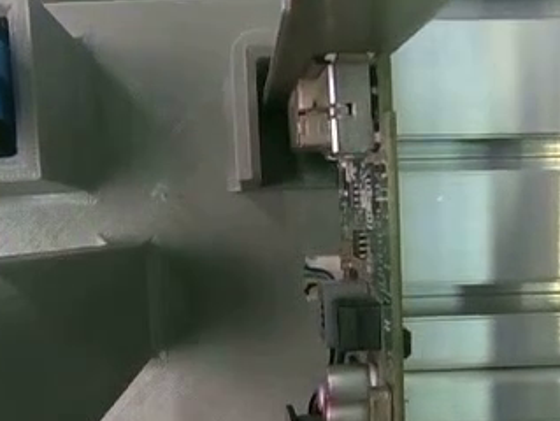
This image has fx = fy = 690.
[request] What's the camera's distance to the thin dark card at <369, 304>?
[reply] 11.0 cm
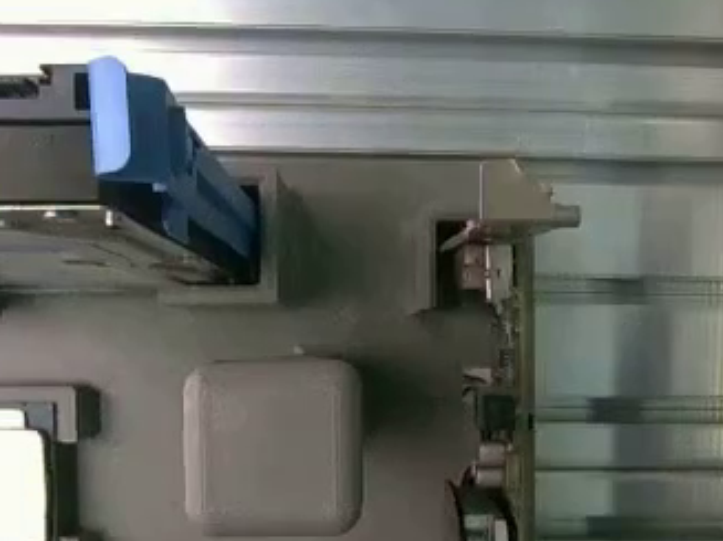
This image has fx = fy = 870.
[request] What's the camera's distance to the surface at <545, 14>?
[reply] 29.4 cm
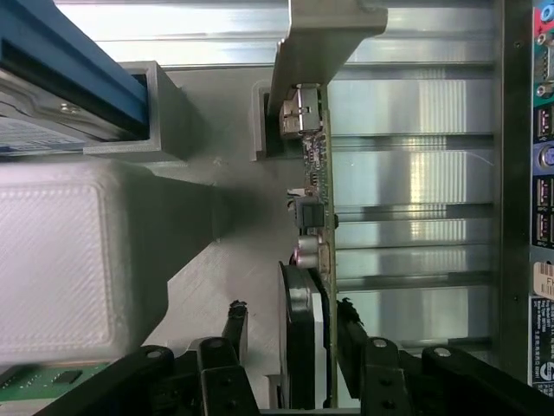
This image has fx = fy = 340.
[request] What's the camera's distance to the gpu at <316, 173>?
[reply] 12.1 cm
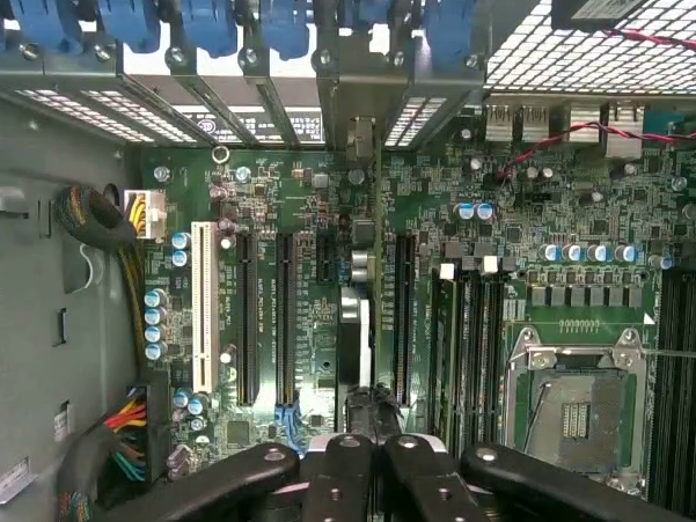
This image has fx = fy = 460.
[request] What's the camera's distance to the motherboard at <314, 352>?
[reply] 24.0 cm
